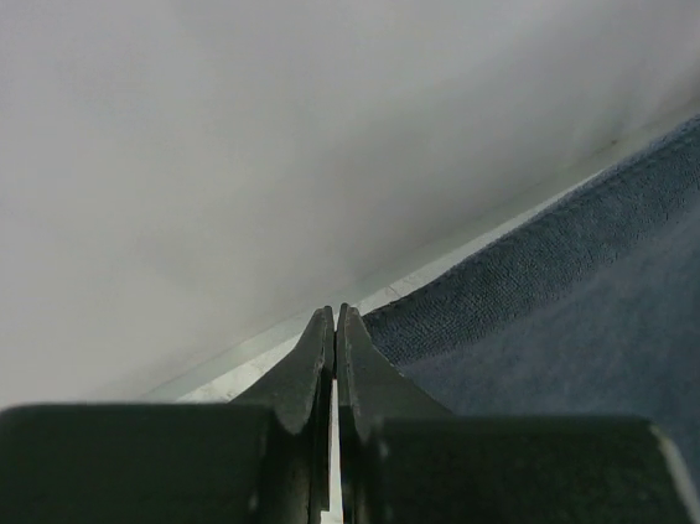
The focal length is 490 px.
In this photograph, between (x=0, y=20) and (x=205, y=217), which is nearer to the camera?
(x=0, y=20)

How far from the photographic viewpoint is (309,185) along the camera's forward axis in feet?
0.979

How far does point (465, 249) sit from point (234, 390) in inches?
9.04

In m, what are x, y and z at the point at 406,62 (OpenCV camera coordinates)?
(0.030, -0.107, 0.258)

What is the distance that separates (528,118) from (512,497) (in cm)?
36.7

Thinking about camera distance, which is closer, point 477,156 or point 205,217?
point 205,217

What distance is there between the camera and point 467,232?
0.435 metres

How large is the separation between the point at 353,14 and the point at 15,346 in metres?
0.270

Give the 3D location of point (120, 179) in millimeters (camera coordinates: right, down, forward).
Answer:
(-110, -40, 230)

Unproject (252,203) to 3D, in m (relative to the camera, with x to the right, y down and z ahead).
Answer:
(-0.058, -0.035, 0.287)

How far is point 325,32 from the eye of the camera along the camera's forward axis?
0.220 meters

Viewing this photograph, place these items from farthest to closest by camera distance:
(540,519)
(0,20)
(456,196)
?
1. (456,196)
2. (0,20)
3. (540,519)

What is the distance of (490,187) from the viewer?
1.346 feet

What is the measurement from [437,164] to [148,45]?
0.215 meters

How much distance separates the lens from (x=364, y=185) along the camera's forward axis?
32.6 cm

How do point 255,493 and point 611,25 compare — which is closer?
point 255,493

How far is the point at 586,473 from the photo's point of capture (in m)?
0.031

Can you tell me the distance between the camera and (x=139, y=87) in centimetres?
19.9

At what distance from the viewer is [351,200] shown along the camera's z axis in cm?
33.2

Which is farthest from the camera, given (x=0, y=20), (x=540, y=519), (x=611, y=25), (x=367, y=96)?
(x=611, y=25)

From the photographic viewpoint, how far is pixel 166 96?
0.681 feet

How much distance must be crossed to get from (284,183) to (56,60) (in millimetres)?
135

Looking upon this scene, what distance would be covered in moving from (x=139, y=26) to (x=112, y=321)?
0.198 meters
